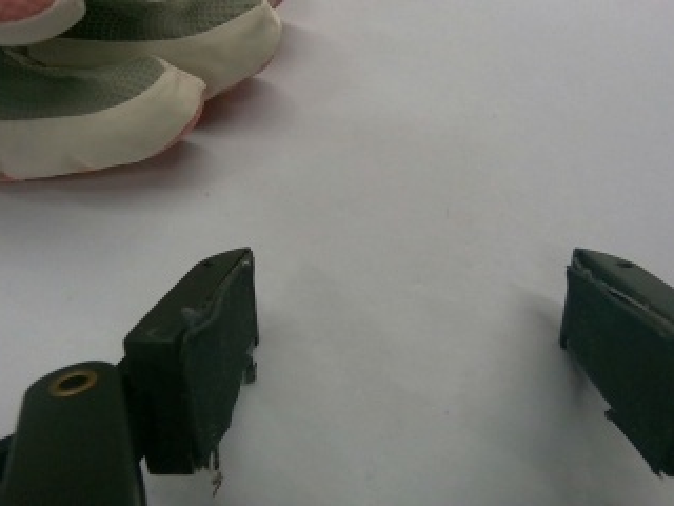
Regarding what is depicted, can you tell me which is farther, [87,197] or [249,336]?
[87,197]

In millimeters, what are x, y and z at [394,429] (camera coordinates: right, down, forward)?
(13, 40, 102)

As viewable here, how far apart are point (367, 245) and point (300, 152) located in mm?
38

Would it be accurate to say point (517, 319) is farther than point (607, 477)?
Yes

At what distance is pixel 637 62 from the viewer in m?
0.154

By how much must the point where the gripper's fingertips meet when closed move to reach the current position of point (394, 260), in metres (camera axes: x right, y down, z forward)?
(-0.002, -0.007, 0.009)

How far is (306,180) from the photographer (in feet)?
0.439

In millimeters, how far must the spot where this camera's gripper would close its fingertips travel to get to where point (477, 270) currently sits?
21

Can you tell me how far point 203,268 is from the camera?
0.283 feet

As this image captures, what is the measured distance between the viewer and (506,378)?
0.343 feet

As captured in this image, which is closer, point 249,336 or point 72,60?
point 249,336

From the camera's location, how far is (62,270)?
0.123m

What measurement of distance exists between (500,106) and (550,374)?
0.292ft

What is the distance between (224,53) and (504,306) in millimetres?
103

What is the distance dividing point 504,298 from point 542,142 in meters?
0.056

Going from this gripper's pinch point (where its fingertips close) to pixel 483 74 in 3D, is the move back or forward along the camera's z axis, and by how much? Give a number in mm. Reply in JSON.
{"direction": "forward", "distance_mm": 41}

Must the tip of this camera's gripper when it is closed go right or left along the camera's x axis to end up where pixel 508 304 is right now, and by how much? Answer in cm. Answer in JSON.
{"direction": "right", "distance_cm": 2.6}

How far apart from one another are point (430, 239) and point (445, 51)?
0.078m

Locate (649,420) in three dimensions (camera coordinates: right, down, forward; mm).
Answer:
(47, 25, 65)

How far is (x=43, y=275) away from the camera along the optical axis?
122mm

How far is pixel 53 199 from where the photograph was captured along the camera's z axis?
0.441ft

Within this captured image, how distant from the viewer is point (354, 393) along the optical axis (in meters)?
0.106

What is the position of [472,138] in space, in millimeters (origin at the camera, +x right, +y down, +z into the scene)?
(42, -36, 139)

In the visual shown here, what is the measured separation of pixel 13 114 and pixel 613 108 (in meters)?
0.173

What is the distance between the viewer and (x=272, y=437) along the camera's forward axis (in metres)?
0.103
